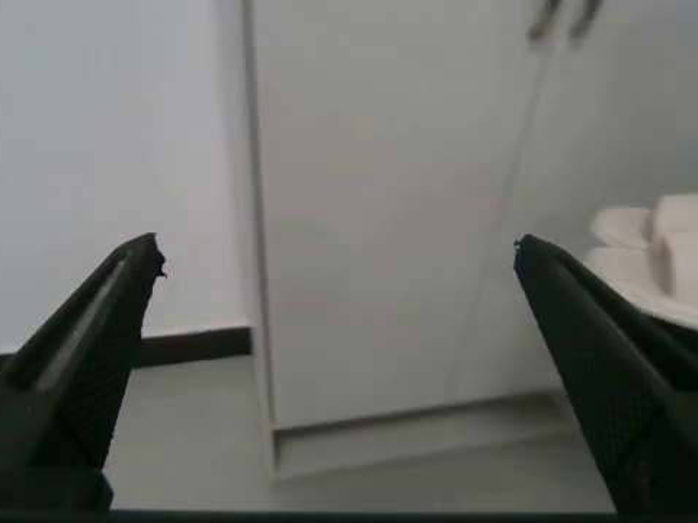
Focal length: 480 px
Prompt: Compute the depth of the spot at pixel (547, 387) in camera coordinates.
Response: approximately 59.4 centimeters

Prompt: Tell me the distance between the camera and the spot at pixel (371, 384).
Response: approximately 50.7 centimeters

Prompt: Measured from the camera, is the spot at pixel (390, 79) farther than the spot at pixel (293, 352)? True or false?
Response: false

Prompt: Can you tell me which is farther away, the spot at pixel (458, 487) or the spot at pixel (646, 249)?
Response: the spot at pixel (458, 487)

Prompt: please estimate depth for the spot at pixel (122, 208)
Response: approximately 54.1 centimeters

